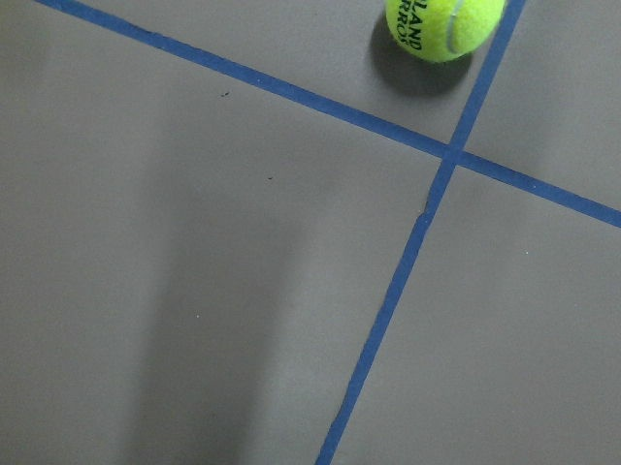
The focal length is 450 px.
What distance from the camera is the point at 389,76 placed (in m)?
0.30

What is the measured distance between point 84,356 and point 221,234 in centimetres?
13.8

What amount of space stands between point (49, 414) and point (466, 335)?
1.028ft

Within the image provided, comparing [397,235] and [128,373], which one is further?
[128,373]

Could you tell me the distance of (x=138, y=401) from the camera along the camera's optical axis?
1.087ft

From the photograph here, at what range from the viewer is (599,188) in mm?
299

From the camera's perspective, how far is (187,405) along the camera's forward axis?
1.080ft

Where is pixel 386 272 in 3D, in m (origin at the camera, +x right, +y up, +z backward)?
(0.052, -0.029, -0.313)

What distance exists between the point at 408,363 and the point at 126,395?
0.680 ft

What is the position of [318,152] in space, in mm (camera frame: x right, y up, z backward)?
(5, 54, -309)

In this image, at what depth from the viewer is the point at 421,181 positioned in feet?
1.00

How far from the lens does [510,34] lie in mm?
294

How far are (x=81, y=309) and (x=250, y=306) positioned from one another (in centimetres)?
12.5

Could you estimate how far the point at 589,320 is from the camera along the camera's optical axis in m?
0.31

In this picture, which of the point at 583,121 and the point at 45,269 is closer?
the point at 583,121

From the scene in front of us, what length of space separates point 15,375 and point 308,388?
0.724 feet

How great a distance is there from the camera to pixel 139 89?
312mm

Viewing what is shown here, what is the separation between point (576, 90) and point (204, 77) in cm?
24.9

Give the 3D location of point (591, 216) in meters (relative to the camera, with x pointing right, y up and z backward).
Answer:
(0.188, 0.010, -0.301)

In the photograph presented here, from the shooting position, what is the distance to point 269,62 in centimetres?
30.5
